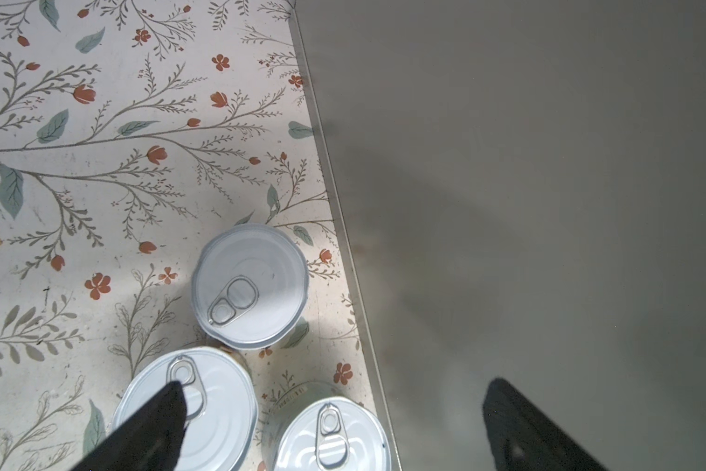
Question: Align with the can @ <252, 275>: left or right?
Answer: The can @ <252, 275> lies to the gripper's left.

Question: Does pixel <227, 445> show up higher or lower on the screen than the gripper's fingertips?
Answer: In the photo, pixel <227, 445> appears lower than the gripper's fingertips.

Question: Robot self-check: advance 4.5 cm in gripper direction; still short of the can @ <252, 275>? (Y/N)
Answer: Y.

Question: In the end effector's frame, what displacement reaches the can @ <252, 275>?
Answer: Shift 5.2 cm left, 3.6 cm down and 10.9 cm forward.

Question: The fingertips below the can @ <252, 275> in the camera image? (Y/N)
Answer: Y.

